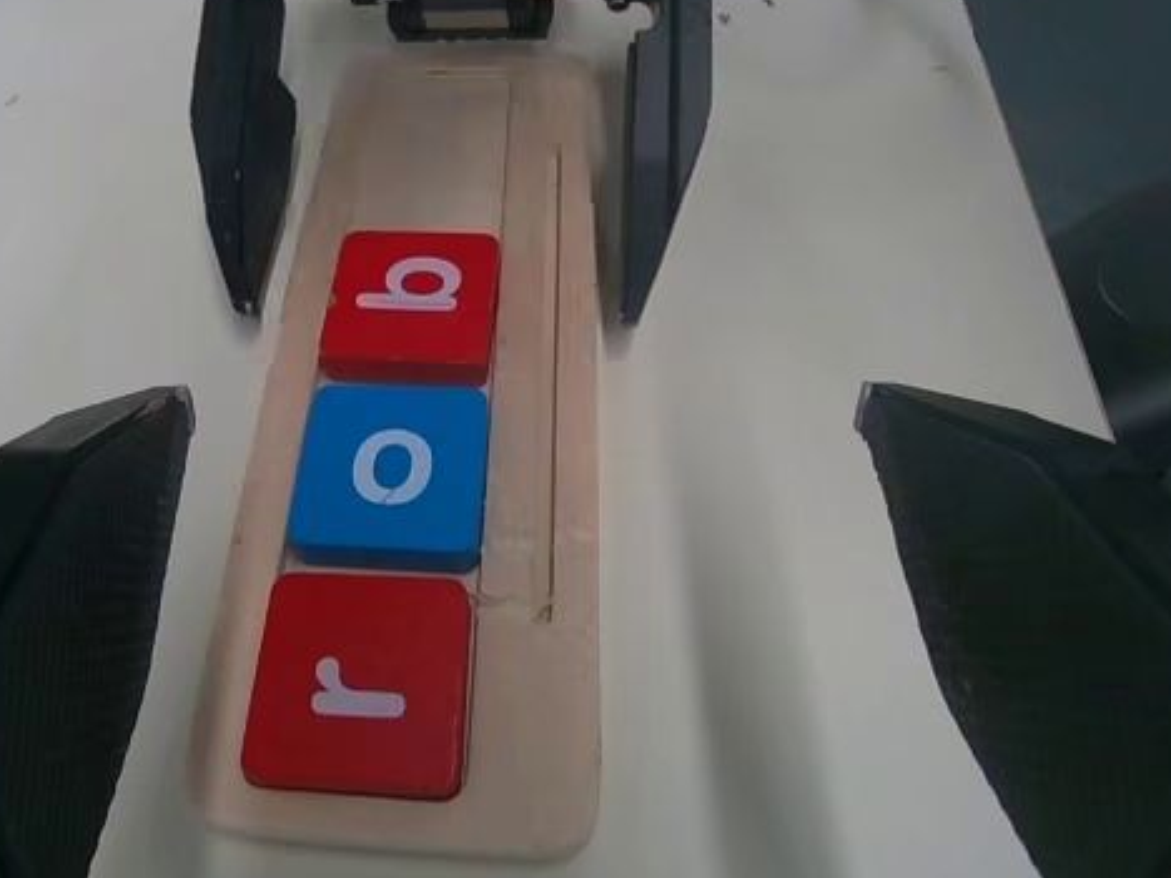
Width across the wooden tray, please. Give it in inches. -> 2.4 inches
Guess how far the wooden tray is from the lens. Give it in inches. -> 8.6 inches
